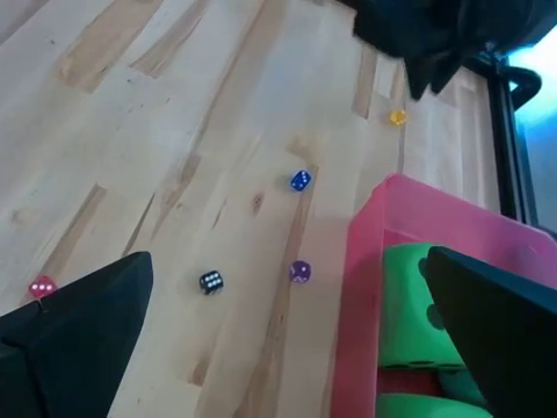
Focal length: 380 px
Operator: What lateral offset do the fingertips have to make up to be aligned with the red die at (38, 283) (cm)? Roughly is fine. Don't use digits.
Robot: Sixteen centimetres to the left.
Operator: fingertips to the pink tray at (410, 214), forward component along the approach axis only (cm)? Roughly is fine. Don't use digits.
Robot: Twenty-three centimetres.
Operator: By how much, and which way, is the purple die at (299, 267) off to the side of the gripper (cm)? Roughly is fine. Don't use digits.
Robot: Two centimetres to the right.
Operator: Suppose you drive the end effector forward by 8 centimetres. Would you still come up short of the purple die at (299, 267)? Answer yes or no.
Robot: Yes.
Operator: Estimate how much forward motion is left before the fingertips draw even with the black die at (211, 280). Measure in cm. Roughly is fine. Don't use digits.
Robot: Fifteen centimetres.
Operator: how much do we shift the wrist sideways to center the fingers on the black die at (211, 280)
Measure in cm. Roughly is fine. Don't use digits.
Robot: Five centimetres to the left.
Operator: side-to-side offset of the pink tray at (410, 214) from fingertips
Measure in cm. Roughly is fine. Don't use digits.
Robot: Thirteen centimetres to the right.
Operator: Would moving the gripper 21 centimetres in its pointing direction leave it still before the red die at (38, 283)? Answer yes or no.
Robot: No.
